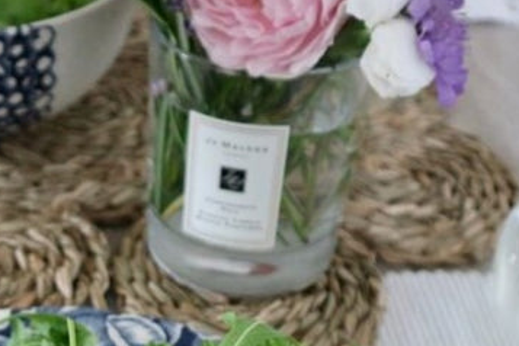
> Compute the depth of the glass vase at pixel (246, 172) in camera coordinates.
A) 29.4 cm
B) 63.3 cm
B) 63.3 cm
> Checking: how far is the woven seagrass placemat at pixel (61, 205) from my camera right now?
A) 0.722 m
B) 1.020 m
A) 0.722 m
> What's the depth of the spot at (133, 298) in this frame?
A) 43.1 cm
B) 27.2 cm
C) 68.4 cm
C) 68.4 cm
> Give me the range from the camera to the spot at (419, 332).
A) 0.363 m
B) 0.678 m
B) 0.678 m
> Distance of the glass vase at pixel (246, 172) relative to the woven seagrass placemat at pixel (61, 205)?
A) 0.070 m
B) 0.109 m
B) 0.109 m
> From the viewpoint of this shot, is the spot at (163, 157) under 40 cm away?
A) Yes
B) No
B) No
